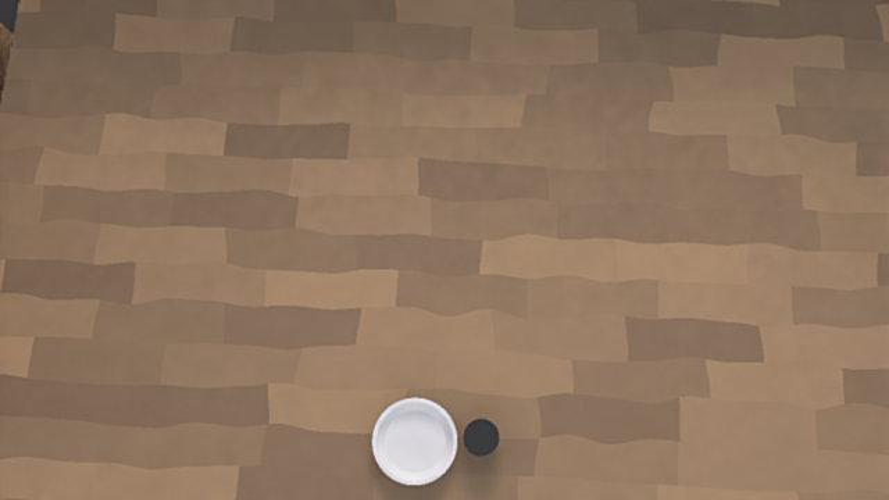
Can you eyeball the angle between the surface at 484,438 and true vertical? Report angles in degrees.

90

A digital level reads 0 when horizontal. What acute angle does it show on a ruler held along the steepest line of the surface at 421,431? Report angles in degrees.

0

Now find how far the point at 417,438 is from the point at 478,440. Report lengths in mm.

47

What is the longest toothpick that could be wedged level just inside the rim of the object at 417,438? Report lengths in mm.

57

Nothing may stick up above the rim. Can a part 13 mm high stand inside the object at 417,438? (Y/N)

N

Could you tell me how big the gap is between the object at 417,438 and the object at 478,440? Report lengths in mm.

4

